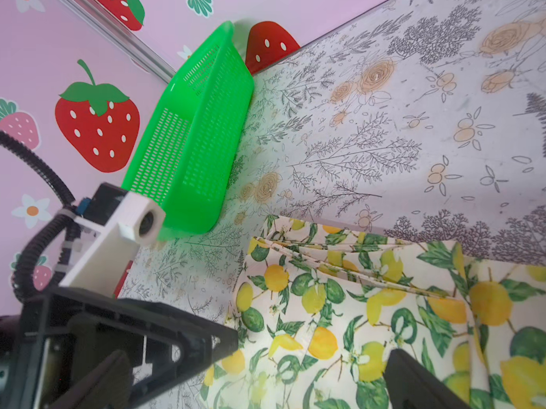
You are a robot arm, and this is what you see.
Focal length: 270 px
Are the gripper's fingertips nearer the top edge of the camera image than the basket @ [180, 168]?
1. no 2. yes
1. no

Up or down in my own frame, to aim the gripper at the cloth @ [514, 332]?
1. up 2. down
2. down

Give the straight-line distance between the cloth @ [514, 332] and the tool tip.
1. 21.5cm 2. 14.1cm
2. 14.1cm

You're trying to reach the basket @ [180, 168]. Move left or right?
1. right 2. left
2. left

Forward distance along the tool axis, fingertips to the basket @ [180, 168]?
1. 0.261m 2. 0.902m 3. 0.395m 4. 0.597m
1. 0.261m

